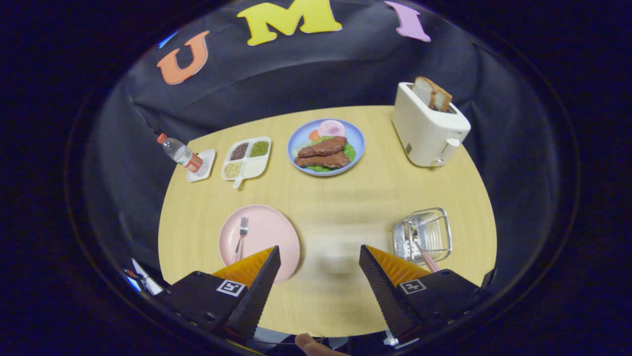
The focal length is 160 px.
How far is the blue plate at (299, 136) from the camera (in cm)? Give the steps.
Actual size ≈ 20.1 cm
Edge pixels: (287, 147), (364, 147)
Apparent size = 364 − 287 = 77 px
Depth = focal length × actual size ÷ apparent size = 160 × 20.1 ÷ 77 = 41.8 cm
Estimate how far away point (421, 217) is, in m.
0.245
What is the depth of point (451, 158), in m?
0.353
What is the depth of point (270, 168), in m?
0.415
